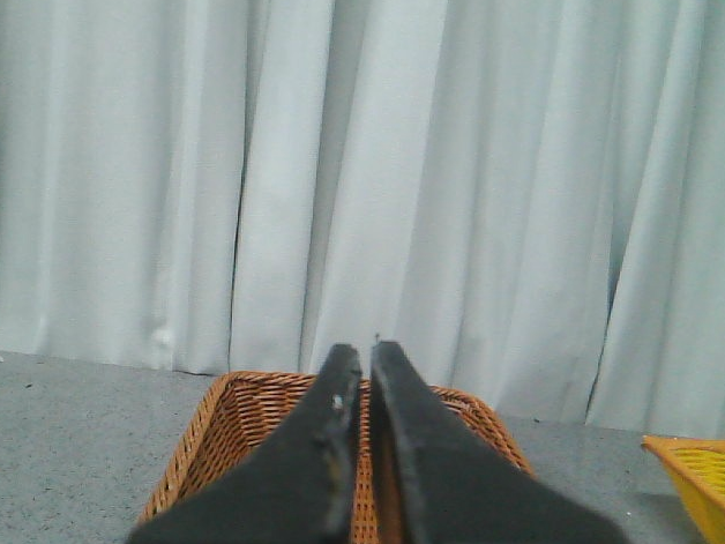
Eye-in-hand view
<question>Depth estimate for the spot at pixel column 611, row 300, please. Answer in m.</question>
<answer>0.670m.</answer>
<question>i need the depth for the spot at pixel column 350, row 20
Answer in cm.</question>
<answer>62.7cm, roughly.</answer>
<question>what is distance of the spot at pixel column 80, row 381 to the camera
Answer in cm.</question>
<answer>It's roughly 61.6cm from the lens.</answer>
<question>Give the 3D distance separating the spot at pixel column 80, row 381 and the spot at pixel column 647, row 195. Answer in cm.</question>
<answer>approx 65.3cm</answer>
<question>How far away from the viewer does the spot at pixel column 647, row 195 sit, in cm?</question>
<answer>Estimated at 64.2cm.</answer>
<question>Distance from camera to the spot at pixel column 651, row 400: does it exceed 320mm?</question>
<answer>Yep</answer>
